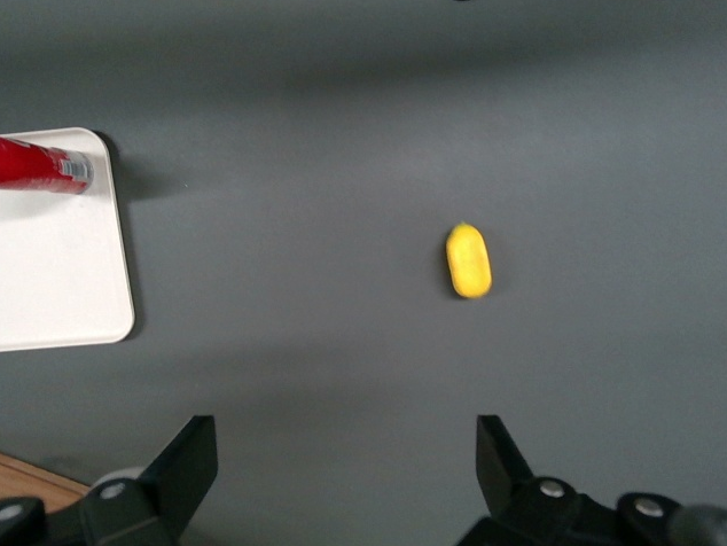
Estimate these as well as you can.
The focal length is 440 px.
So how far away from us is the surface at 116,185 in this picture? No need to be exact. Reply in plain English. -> Estimated at 55 centimeters.
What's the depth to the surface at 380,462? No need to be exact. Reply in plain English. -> About 59 centimeters.
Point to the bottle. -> 43,166
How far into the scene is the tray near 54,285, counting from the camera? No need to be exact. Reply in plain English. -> 56 centimeters or so.
